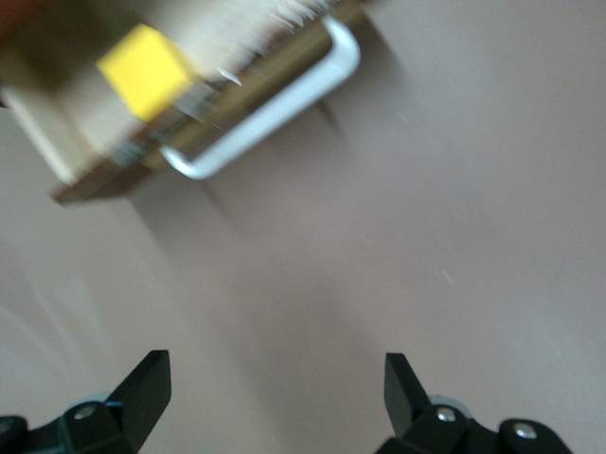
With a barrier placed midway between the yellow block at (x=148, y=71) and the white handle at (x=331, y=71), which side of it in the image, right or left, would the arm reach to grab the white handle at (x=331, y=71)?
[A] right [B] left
A

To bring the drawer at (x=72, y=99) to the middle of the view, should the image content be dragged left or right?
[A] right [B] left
A

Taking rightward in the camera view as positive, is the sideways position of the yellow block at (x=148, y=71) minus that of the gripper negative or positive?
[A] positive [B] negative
B

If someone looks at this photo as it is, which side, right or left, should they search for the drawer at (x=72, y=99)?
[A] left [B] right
A

